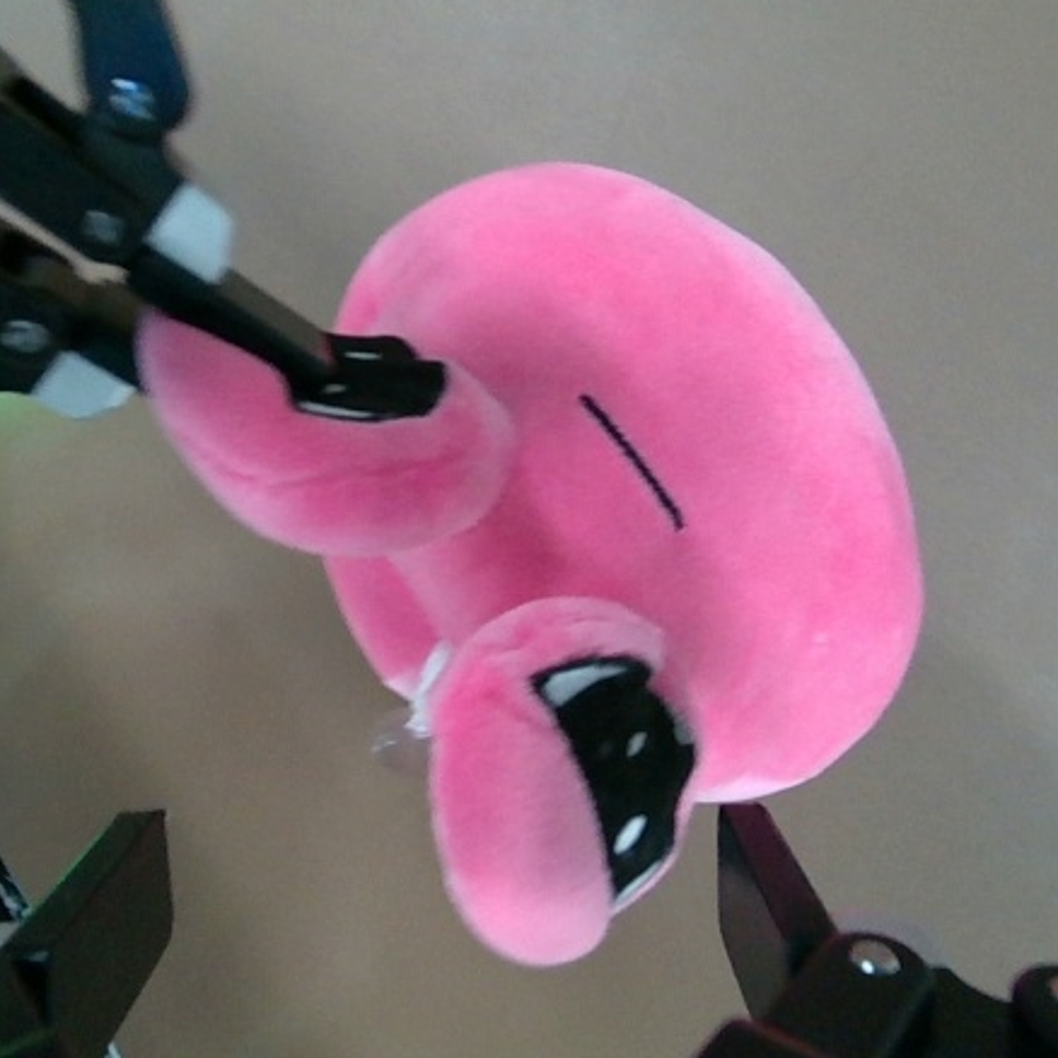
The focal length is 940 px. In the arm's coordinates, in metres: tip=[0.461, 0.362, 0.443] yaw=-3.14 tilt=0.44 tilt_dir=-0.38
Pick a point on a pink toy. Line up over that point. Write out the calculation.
Pink toy: at (626, 568)
Spot straight below the gripper: (583, 729)
Gap right in the image ≈ -0.001 m
Gap up in the image ≈ 0.038 m
Image right, in the arm's axes = (cos(yaw), sin(yaw)) = (cos(-3.14), sin(-3.14)) = (-1.000, -0.002)
Image up, in the arm's axes = (-sin(yaw), cos(yaw)) = (0.002, -1.000)
Move = gap right × image right + gap up × image up = -0.001 × (-1.000, -0.002) + 0.038 × (0.002, -1.000) = (0.001, -0.038) m
Target = tip + move = (0.461, 0.362) + (0.001, -0.038) = (0.462, 0.324) m
Length of the move = √(0.001² + (-0.038)²) = 0.038 m
Lined up to begin with (within 0.02 m)? 0.038 ≥ 0.02, so no
